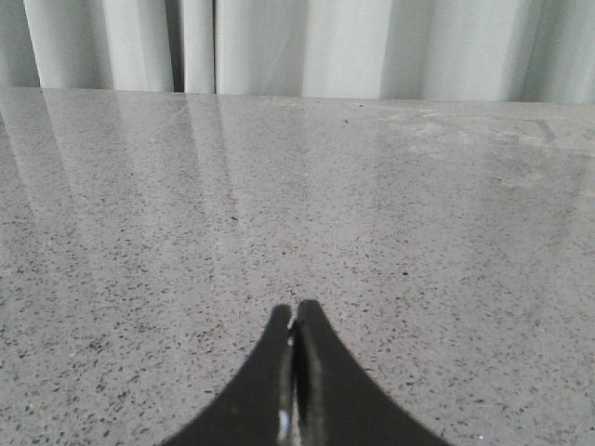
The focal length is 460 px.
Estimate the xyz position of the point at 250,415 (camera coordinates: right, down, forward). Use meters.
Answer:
(-0.006, 0.030, 0.068)

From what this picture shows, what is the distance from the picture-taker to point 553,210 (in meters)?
0.345

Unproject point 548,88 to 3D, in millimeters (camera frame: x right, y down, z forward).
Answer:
(346, -168, 627)

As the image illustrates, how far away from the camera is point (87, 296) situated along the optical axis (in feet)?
0.817

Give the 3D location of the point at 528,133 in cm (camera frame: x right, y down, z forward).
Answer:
(25.6, -8.6, 50.5)

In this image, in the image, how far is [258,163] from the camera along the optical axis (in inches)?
16.70

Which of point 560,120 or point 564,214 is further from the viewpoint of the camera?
point 560,120

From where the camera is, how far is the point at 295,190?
1.220 ft

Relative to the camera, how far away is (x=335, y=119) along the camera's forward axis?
54.9 cm

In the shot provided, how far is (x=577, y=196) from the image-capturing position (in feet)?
1.201

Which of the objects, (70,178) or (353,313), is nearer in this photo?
(353,313)

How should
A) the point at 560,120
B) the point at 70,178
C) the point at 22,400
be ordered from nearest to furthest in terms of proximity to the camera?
the point at 22,400, the point at 70,178, the point at 560,120

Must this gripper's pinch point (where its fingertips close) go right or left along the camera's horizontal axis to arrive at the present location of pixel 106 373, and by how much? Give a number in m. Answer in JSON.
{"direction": "left", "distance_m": 0.085}

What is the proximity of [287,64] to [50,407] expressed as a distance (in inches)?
21.18

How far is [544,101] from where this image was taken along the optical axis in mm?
636

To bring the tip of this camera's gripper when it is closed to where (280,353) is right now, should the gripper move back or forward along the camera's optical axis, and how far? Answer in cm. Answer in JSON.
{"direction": "back", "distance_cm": 2.9}

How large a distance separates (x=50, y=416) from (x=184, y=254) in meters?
0.121

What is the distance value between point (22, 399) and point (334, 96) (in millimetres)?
541

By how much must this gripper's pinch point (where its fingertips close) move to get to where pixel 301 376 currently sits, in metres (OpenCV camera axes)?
(-0.001, 0.002, -0.023)

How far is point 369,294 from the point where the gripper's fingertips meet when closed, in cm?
14.3

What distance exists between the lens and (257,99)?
2.046 ft

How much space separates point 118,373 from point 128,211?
6.21 inches

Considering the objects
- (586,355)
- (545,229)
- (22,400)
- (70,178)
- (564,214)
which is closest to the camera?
(22,400)

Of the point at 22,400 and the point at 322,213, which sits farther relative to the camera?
the point at 322,213

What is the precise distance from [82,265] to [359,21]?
470 mm

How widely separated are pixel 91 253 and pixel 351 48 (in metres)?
0.452

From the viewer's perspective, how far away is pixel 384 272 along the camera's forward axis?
0.272 meters
